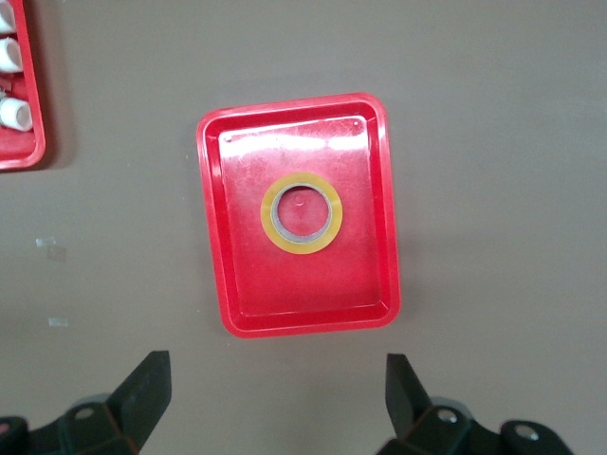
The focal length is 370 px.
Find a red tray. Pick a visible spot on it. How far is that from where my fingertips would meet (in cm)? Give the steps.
Where the fingertips would meet: pixel (281, 362), depth: about 16.4 cm
Red tray: pixel (287, 282), depth: about 56.3 cm
Forward = object depth - fingertip depth = 56.3 - 16.4 = 39.9 cm
Right of the fingertips: about -1.7 cm
Down from the fingertips: about 2.1 cm
Straight-line distance = sqrt(forward^2 + right^2 + down^2) = sqrt(39.9^2 + (-1.7)^2 + 2.1^2) = 40.0 cm
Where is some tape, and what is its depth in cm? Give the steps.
Location: (296, 244)
Edge pixels: (301, 172), (301, 253)
Apparent span = 253 - 172 = 81 px
Physical span: about 11.0 cm
Depth = focal length * physical span / apparent span = 370 * 11.0 / 81 = 50.2 cm
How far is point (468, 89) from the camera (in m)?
0.52
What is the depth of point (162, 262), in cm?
56.9
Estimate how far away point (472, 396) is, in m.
0.57
